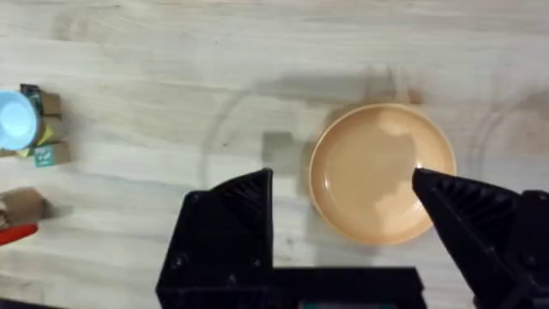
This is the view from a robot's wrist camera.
* **the plate @ (381, 171) z-depth:** 41 cm
* **camera depth of the surface at (184, 92):** 44 cm
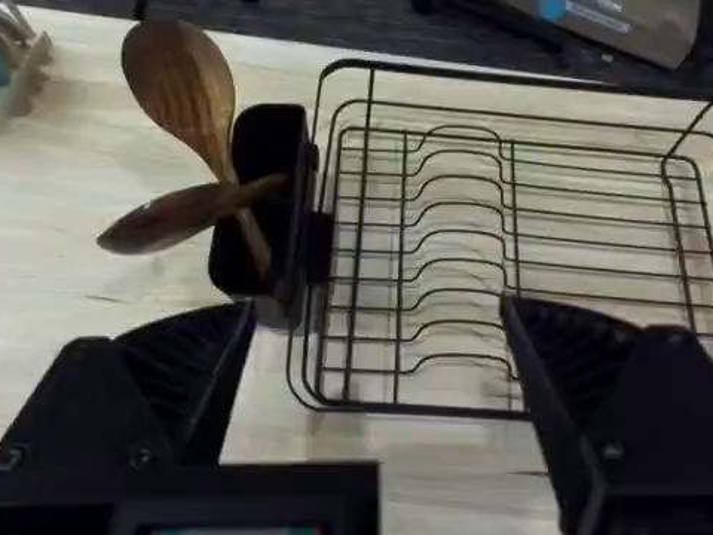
* **the rack @ (542, 253) z-depth:** 52 cm
* **camera depth of the black utensil holder @ (268, 223):** 45 cm
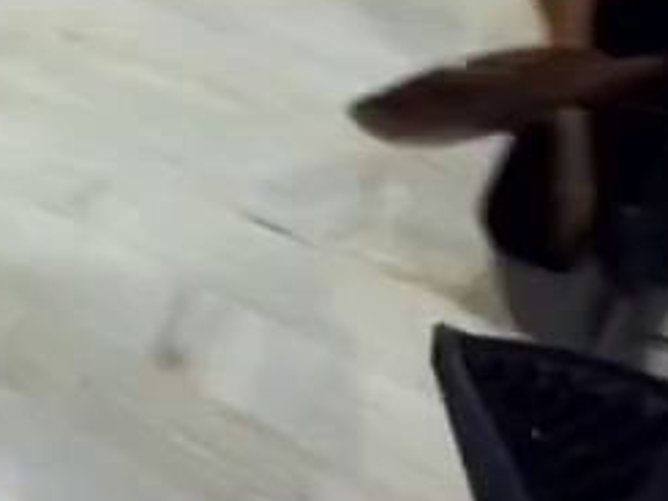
* **the surface at (500, 9) z-depth:** 55 cm
* **camera depth of the surface at (31, 208):** 54 cm
